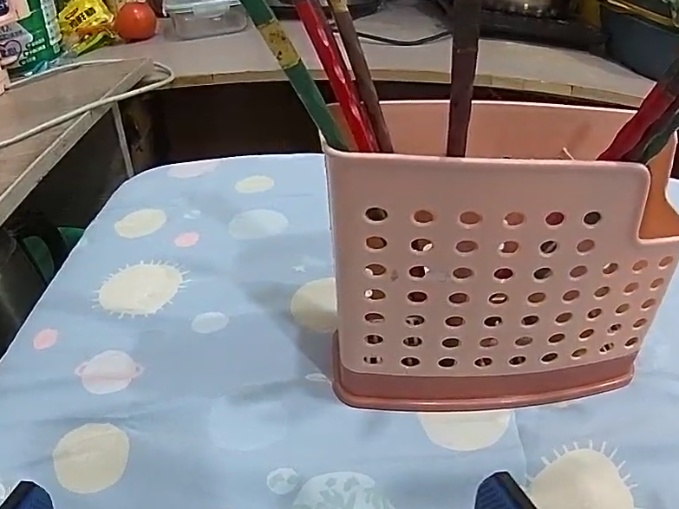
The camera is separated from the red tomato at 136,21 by 81 centimetres.
